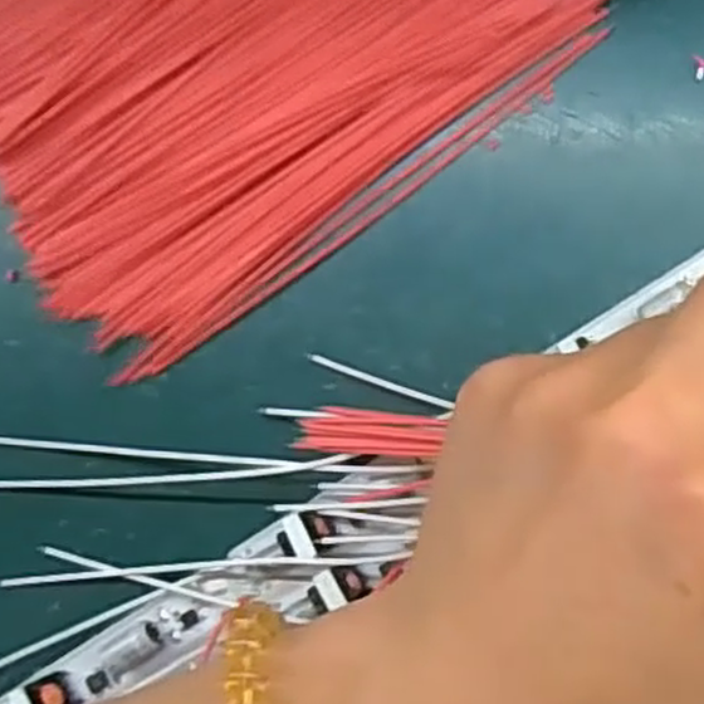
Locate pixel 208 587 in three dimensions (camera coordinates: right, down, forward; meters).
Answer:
(-0.033, 0.058, 0.244)

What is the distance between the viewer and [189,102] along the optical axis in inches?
9.80

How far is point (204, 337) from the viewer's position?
0.253 metres

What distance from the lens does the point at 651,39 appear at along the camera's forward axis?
225mm

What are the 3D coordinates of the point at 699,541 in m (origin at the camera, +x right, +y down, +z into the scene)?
(0.055, 0.030, 0.141)

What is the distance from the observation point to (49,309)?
0.858 feet

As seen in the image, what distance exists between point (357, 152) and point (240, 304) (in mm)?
49

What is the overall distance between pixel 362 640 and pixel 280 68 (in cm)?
14.2

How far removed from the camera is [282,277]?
24.8 centimetres

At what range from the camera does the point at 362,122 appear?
24.3 centimetres

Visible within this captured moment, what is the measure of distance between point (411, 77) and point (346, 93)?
0.017 metres

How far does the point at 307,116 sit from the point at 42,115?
6.4 cm

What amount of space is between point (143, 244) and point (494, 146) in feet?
0.301

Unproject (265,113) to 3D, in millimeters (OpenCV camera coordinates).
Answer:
(-20, -60, 246)

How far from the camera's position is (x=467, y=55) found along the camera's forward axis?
236 millimetres

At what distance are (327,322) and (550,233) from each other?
0.061 metres

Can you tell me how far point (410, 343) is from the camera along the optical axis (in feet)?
0.784

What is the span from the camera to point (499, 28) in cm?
23.2
